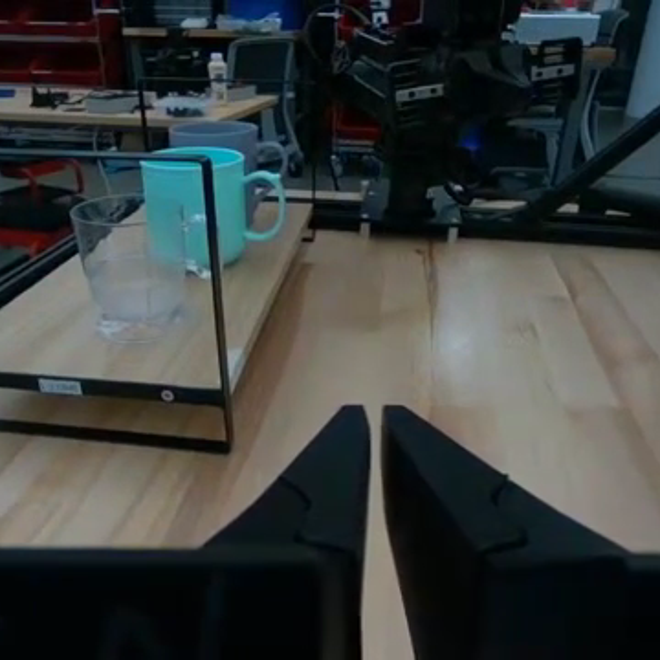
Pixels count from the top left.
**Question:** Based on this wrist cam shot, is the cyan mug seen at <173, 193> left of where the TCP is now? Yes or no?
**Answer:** yes

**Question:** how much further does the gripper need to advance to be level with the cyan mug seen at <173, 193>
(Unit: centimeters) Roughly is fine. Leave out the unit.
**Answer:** 39

